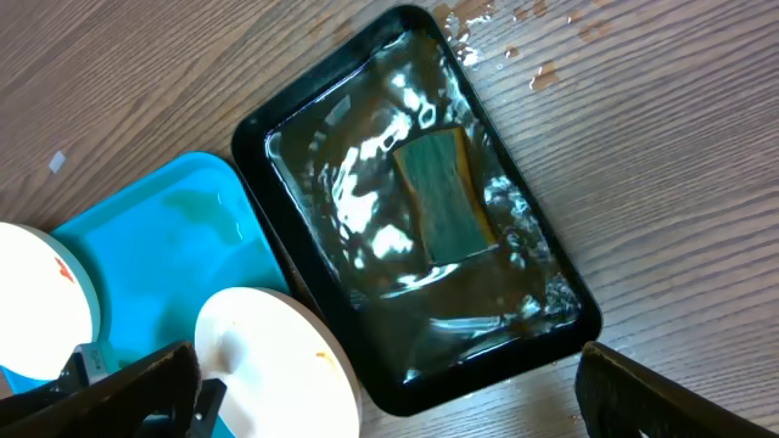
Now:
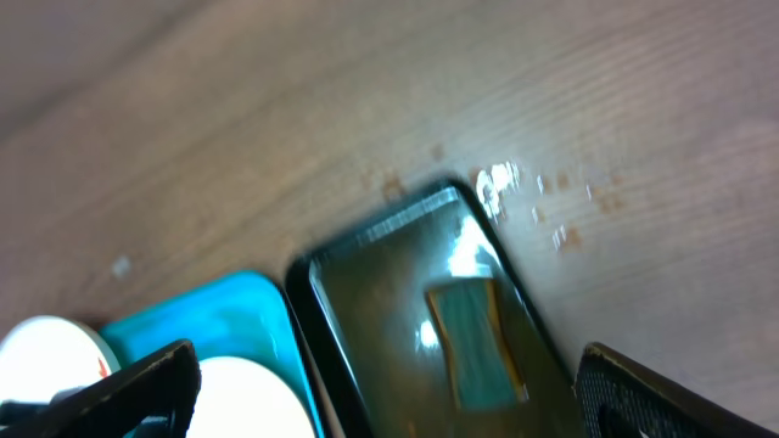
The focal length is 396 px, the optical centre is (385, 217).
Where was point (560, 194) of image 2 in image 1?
[536, 20]
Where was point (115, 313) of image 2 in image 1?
[62, 212]
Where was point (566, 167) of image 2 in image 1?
out of view
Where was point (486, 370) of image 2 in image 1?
[456, 224]
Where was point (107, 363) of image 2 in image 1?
[66, 262]
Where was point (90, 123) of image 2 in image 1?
out of view
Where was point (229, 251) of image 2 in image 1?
[171, 129]
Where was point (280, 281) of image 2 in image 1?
[229, 155]
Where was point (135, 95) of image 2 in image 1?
out of view
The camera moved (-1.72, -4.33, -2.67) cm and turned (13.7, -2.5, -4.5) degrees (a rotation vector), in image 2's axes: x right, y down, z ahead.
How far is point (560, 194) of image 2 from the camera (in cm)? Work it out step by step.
Match in image 1: (536, 20)
Lens distortion: small
Corrected for the turn = (536, 20) rotated by (-13.7, 2.5, 4.5) degrees = (554, 137)
Disparity in y = 137 - 194 = -57 px
Pixels from centre = 137 - 217 = -80 px
Depth = (focal length * move down - pixels from centre * move ahead) / disparity = (396 * (-4.33) - (-80) * (-2.67)) / (-57) = (-1714.68 - 213.6) / (-57) = -1928.28 / (-57) = 33.8 cm
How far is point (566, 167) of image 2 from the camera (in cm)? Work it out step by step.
Match in image 1: out of view, so can't triangulate
Depth ~ 32.8 cm
